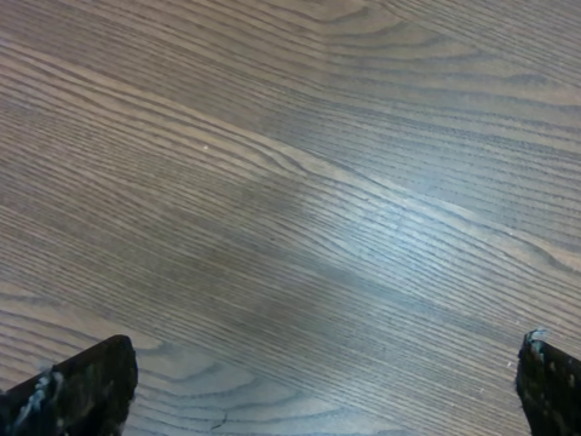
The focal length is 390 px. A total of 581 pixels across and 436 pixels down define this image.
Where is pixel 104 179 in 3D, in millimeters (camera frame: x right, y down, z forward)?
(-131, -27, 293)

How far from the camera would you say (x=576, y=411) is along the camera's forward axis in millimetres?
68

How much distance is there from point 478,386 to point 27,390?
28.4 centimetres

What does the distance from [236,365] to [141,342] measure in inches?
2.69

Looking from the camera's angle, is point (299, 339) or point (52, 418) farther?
point (299, 339)

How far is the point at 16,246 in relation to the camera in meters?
0.293

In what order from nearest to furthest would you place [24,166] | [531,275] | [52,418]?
[52,418]
[531,275]
[24,166]

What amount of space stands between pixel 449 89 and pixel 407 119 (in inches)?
1.60

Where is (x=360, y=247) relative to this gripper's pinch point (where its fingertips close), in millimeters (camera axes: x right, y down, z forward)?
(42, -13, 185)

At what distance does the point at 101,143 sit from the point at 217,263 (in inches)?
4.71

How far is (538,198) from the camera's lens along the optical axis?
27.5cm

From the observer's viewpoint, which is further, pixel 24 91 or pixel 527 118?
pixel 24 91

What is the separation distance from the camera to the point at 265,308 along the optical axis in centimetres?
28.1

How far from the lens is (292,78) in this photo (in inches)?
11.44

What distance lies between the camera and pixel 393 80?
287 mm

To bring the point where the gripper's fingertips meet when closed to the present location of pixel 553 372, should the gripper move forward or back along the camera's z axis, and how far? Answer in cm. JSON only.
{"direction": "back", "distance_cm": 2.0}

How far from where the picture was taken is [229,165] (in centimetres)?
28.9

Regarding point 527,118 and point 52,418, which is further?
point 527,118

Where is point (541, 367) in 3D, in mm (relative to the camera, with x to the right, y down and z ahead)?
(55, 33, 80)

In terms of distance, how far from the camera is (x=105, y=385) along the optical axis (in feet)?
0.287

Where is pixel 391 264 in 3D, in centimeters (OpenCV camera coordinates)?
(7.3, 3.4, 27.8)

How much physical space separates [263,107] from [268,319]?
0.500 feet

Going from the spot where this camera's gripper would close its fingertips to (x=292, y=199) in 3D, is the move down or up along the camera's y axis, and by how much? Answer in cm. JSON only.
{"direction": "up", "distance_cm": 4.7}

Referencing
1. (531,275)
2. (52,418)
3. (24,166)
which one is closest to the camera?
(52,418)

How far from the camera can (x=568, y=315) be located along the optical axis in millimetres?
269

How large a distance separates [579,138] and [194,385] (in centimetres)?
33.7

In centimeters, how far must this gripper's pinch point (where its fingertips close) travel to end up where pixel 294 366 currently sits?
19.6
